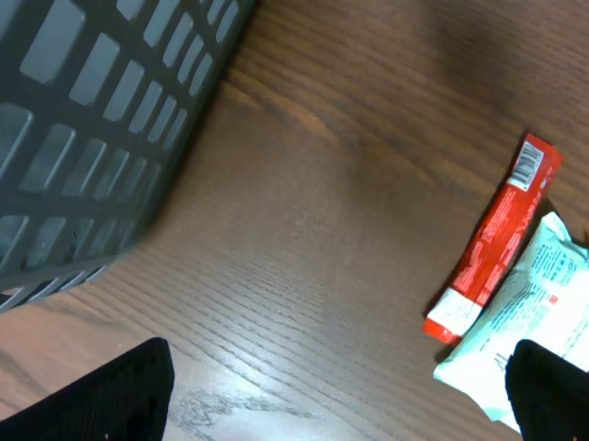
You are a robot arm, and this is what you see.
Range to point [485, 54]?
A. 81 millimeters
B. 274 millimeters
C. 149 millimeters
B
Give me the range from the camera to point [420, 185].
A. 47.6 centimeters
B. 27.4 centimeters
B
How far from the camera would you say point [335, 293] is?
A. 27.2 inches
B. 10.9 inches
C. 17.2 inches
B
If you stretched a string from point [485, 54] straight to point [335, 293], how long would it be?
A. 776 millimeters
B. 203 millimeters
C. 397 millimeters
B
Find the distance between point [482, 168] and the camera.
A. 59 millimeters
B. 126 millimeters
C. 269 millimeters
C
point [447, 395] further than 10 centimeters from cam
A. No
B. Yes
B
